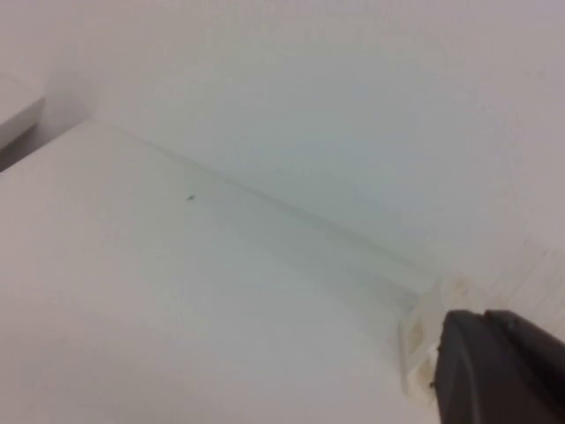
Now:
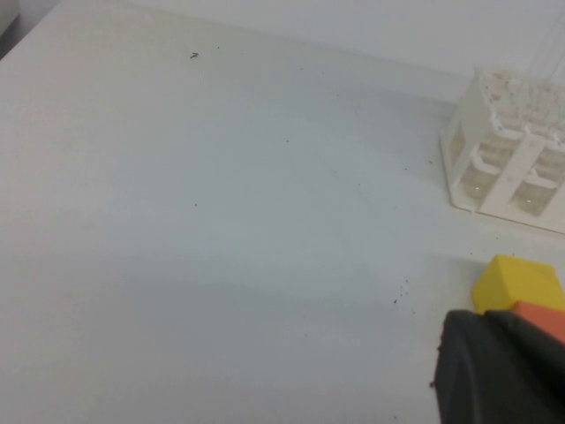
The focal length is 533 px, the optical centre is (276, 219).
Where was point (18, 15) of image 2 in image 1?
[35, 124]
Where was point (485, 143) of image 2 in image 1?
[442, 342]
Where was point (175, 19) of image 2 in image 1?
[180, 163]
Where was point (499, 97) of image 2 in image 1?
[457, 304]
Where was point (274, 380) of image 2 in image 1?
out of view
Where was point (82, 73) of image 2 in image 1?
[86, 197]
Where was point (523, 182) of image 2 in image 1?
hidden
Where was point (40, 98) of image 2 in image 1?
[41, 213]
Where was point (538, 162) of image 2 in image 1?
hidden
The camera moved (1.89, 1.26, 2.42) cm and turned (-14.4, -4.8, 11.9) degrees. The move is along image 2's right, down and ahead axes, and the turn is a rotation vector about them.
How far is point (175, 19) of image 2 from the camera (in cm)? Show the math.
Same point in image 1: (180, 163)
Lens distortion: small
Without the rotation = (180, 163) rotated by (14.4, 4.8, -11.9) degrees = (197, 41)
Disparity in x = 197 - 175 = 22 px
Pixels from centre = 197 - 276 = -79 px
Depth = (focal length * move right - pixels from centre * move ahead) / disparity = (533 * 1.89 - (-79) * 2.42) / 22 = (1007.37 - (-191.18)) / 22 = 1198.55 / 22 = 54.5 cm
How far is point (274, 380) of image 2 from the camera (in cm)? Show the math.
Same point in image 1: out of view, so can't triangulate
Estimated depth: about 23.7 cm
